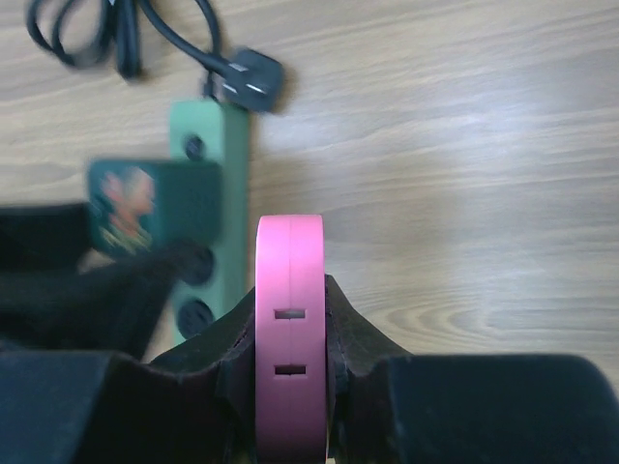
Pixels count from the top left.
Tell me the distance from the camera to the point at (23,73). In metres, please. Reply in plain English.
=> Looks like 0.321 metres.
Seen from the camera, which is farther off, the point at (520,149) or the point at (194,58)? Reply in plain English.
=> The point at (194,58), by depth.
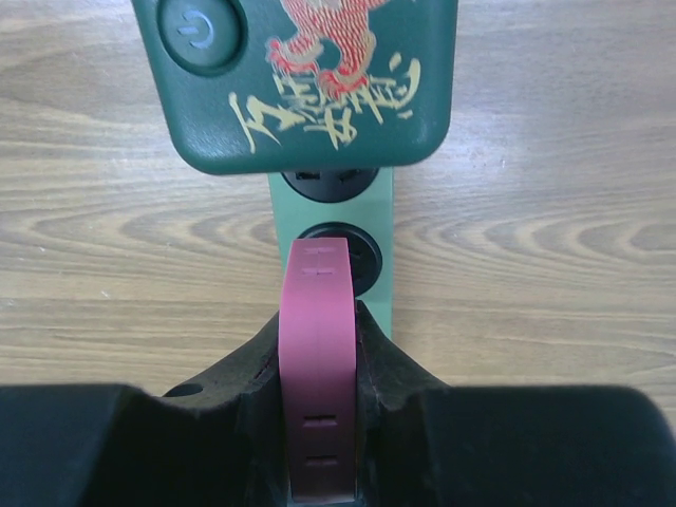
Tell me the distance from the camera to the point at (493,261). In metres, please. Reply in plain English.
=> Looks like 0.198 metres.
